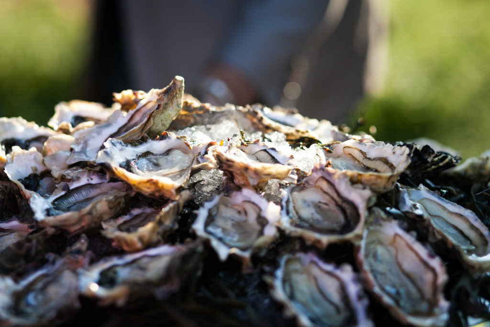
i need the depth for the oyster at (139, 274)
44.7 cm
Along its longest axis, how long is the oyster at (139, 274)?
8.5 cm
